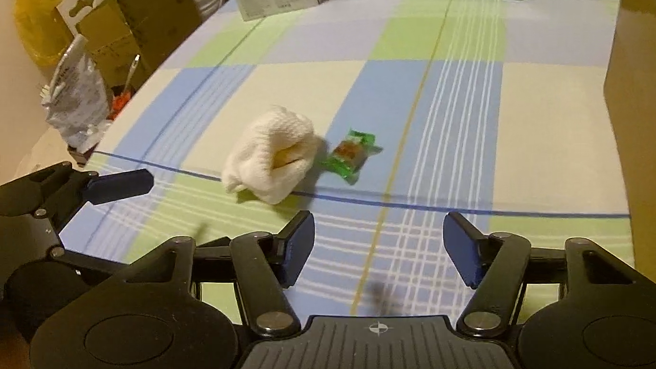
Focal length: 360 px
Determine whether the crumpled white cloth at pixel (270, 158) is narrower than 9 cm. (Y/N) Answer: Y
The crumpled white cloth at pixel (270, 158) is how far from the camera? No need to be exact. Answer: 0.24 m
